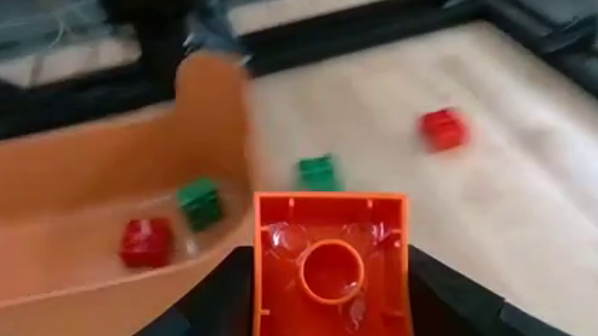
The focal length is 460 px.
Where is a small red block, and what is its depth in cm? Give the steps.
Position in the image: (146, 241)
Edge pixels: (121, 243), (172, 243)
Size in the image = 172 - 121 = 51 px
Physical size: about 3.6 cm
Distance = focal length * physical size / size in the image = 460 * 3.6 / 51 = 32.5 cm
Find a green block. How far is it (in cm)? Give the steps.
Position in the image: (197, 197)
Edge pixels: (191, 183), (212, 224)
Size in the image = sqrt((212 - 191)^2 + (224 - 183)^2) = 46 px
Physical size: about 3.5 cm
Distance = focal length * physical size / size in the image = 460 * 3.5 / 46 = 35.0 cm
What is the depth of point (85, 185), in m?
0.372
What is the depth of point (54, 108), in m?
0.468
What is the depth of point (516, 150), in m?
0.390
